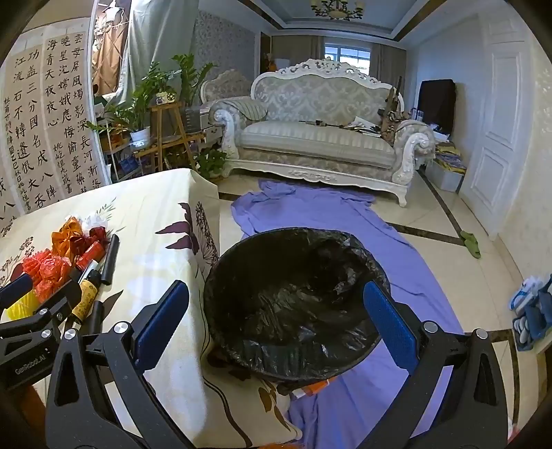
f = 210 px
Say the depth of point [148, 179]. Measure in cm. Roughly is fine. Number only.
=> 43
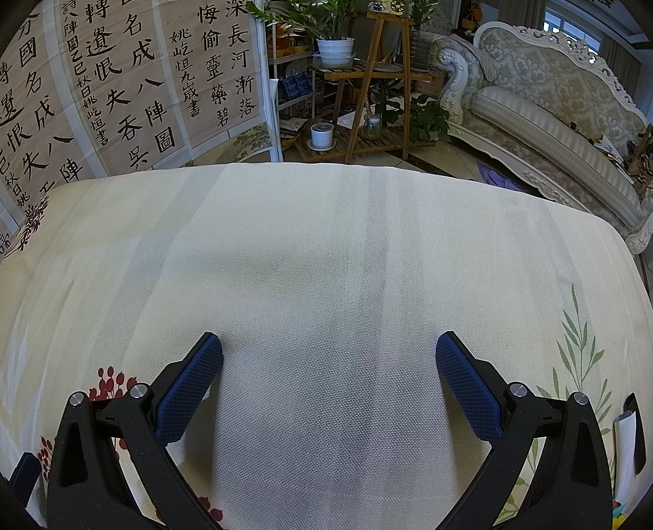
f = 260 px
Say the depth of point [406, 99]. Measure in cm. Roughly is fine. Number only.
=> 101
